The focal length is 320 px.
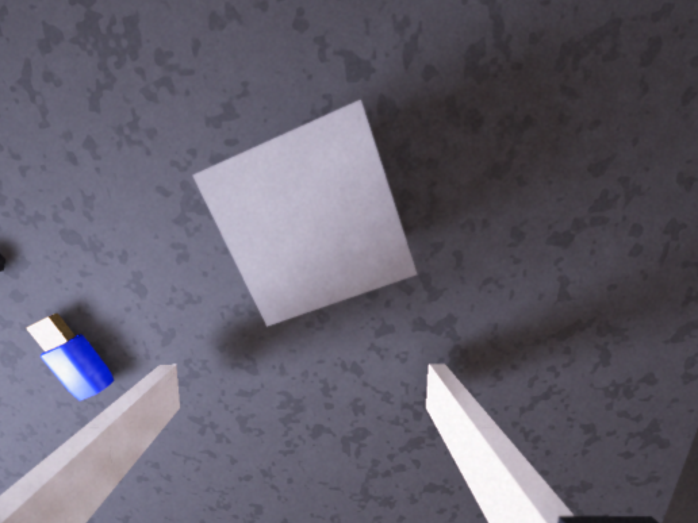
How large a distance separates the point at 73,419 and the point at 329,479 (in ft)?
0.41

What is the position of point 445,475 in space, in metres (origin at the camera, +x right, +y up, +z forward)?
(0.045, -0.101, 0.148)

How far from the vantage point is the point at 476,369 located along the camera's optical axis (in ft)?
0.44

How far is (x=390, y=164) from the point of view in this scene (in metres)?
0.11

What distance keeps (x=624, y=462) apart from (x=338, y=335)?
0.14 m

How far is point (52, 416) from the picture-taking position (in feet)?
0.45

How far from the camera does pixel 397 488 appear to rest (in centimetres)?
15.0

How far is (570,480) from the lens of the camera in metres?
0.15

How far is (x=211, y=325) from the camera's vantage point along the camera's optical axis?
127 millimetres

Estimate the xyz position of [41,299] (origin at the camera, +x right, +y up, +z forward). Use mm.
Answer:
(-128, -16, 123)

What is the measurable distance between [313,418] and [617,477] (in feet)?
0.46

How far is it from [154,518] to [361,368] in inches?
5.67

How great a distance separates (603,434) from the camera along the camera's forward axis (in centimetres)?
14.2

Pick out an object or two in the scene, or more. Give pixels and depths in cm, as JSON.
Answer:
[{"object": "cube", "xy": [309, 216], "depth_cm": 7.6}, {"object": "plug", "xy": [71, 357], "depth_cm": 11.9}]

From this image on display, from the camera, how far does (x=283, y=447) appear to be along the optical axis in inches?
5.65
